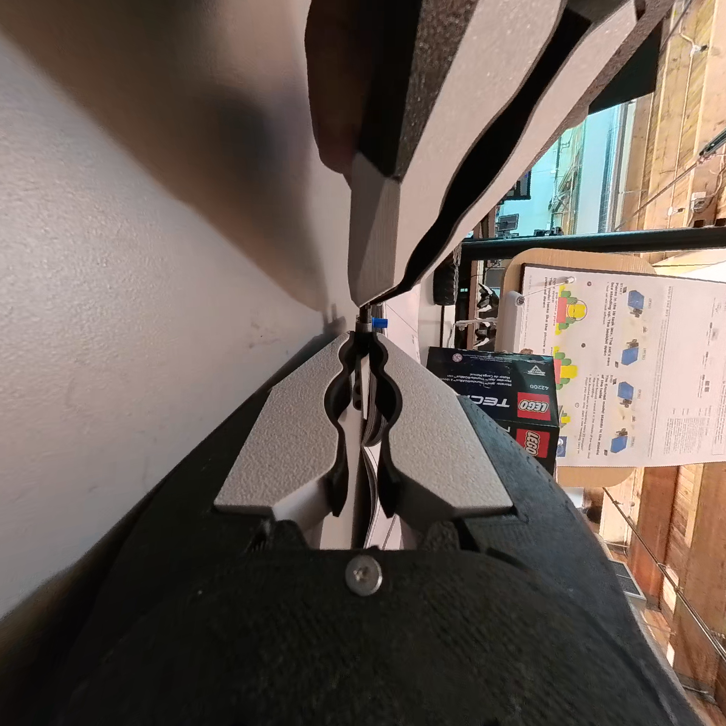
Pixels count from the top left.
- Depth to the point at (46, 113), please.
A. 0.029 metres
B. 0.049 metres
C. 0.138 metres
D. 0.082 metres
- B.
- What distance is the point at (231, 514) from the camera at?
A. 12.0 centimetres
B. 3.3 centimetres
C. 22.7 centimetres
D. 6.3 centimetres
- D.
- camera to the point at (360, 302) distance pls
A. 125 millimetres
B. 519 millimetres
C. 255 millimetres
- A.
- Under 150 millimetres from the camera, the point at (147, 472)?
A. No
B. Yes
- B.
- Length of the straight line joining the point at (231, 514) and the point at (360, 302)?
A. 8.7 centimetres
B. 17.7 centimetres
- A.
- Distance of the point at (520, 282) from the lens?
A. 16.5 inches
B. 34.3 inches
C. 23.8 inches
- A.
